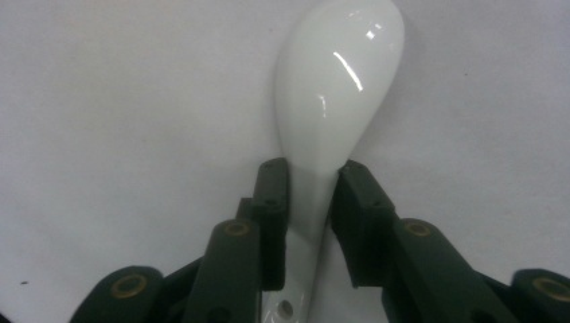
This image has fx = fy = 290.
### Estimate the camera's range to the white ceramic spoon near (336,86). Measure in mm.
86 millimeters

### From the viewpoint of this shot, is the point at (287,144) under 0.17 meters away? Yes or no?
yes

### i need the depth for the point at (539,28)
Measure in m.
0.108 meters

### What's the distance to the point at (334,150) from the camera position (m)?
0.088 meters

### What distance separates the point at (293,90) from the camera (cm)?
8.7 centimeters

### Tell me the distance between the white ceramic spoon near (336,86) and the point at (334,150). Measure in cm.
1.9 centimeters

